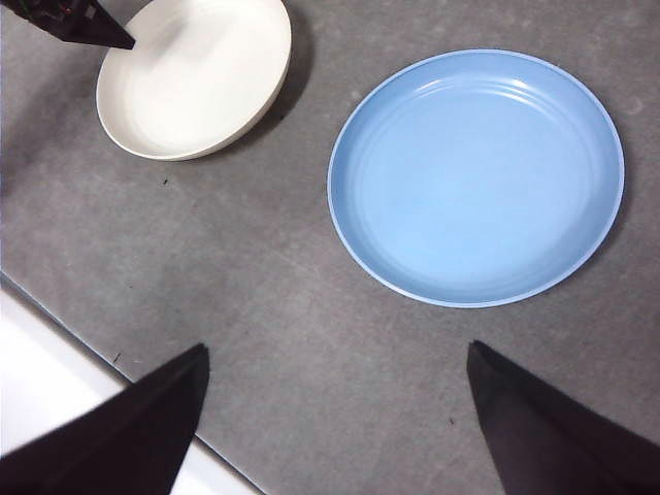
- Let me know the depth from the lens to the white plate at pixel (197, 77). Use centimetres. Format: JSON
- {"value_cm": 44.3}
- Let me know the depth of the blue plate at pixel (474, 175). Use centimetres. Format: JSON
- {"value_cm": 34.7}
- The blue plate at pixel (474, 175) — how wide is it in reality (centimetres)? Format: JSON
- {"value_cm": 20.1}
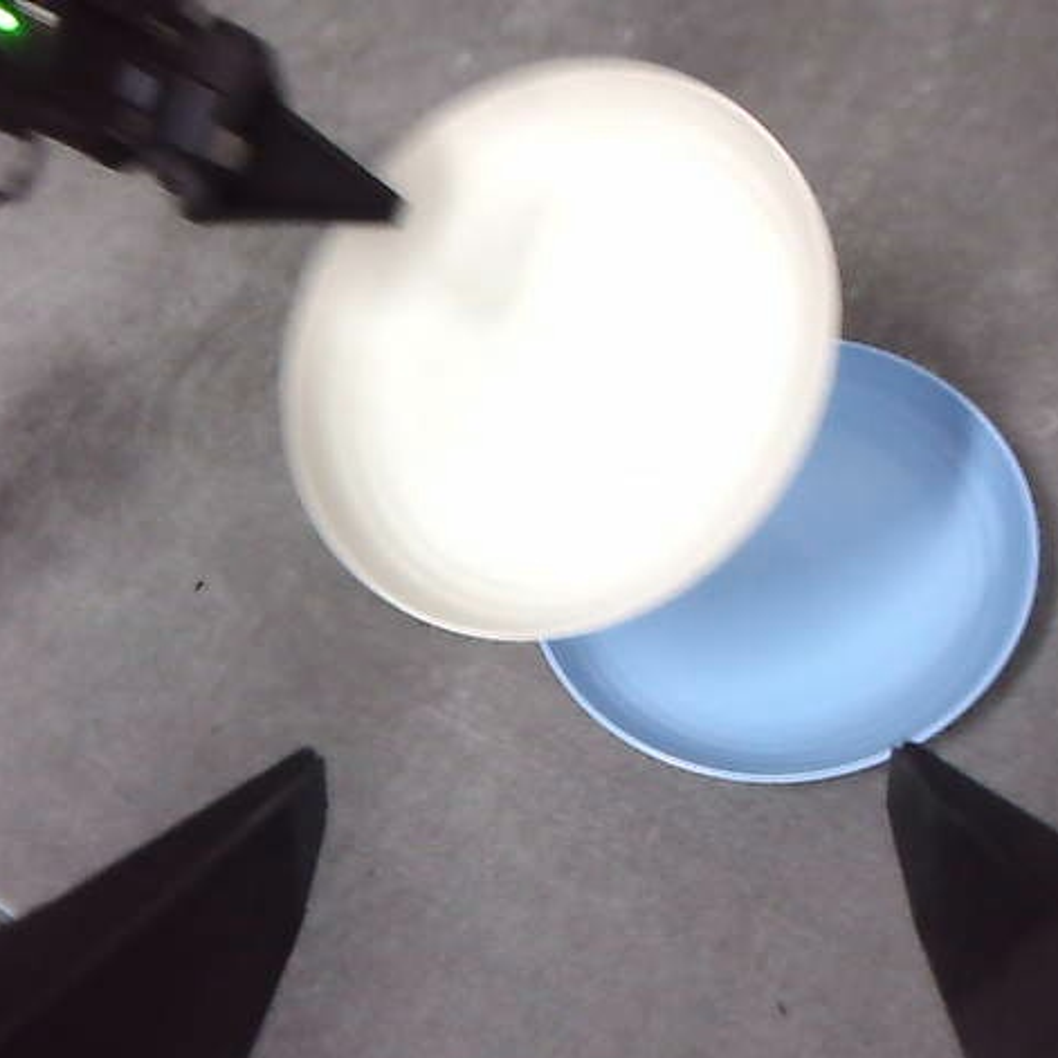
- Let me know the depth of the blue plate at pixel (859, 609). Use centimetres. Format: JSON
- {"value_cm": 40.2}
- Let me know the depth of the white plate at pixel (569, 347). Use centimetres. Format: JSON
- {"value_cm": 35.7}
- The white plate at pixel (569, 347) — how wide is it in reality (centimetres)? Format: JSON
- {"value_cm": 20.0}
